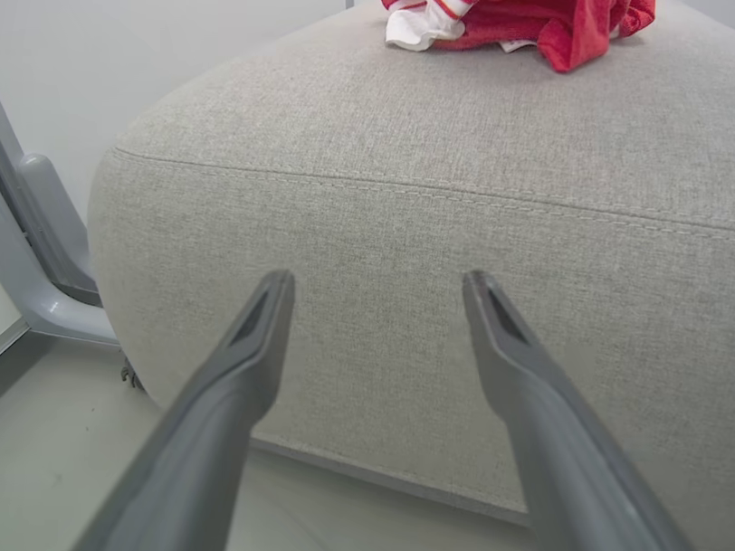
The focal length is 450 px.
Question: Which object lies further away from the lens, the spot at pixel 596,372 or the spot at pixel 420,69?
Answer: the spot at pixel 420,69

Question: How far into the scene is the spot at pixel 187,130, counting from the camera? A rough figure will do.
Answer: roughly 0.28 meters

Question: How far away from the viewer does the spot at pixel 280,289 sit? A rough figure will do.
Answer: roughly 0.10 meters

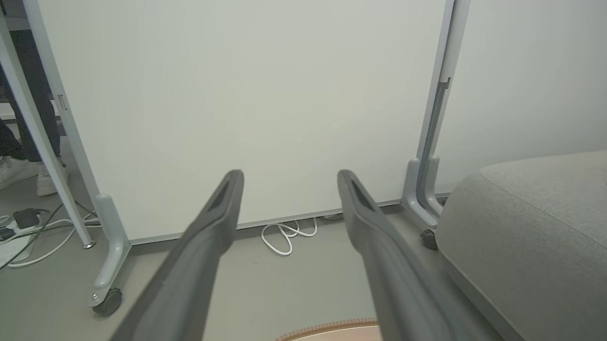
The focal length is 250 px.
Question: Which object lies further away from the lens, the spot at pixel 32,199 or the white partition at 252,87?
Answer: the spot at pixel 32,199

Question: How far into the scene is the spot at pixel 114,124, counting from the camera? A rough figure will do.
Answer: roughly 0.58 meters

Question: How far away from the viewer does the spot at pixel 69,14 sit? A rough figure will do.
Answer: roughly 0.46 meters

